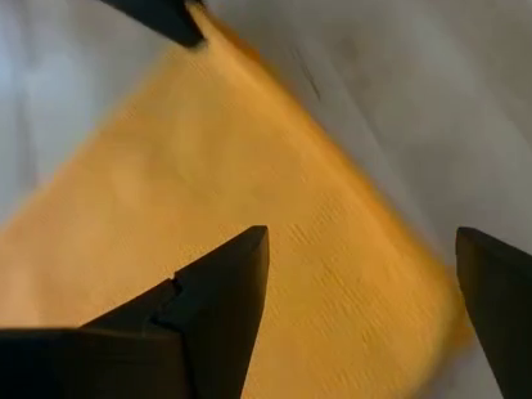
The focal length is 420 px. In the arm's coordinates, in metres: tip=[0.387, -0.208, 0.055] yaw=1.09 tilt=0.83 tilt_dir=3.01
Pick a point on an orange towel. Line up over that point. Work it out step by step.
Orange towel: at (292, 268)
Where the gripper would land: (394, 269)
Offset right in the picture ~ -0.039 m
Offset up in the picture ~ 0.003 m
Picture right, in the arm's axes = (cos(yaw), sin(yaw)) = (cos(1.09), sin(1.09)) = (0.462, 0.887)
Picture up, in the arm's axes = (-sin(yaw), cos(yaw)) = (-0.887, 0.462)
Move = offset right * picture right + offset up * picture up = -0.039 * (0.462, 0.887) + 0.003 * (-0.887, 0.462) = (-0.021, -0.033) m
New position = tip + move = (0.387, -0.208) + (-0.021, -0.033) = (0.366, -0.241) m
Length of the move = sqrt((-0.021)**2 + (-0.033)**2) = 0.039 m
Lined up to begin with (within 0.02 m)? 0.039 >= 0.02, so no
